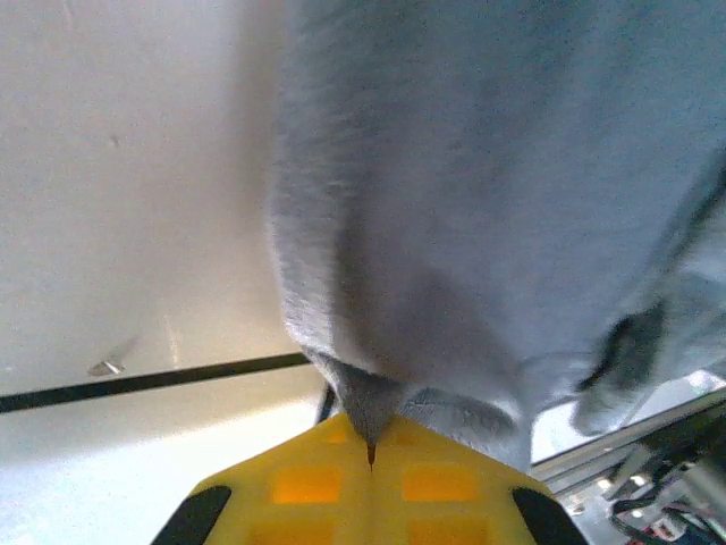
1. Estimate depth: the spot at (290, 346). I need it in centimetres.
9.0 centimetres
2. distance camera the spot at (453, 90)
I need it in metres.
0.066 metres
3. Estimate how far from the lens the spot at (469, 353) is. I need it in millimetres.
104 millimetres
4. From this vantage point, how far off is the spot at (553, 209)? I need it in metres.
0.092 metres
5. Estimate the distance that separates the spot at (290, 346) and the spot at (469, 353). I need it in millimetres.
42 millimetres
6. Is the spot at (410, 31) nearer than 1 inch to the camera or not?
no
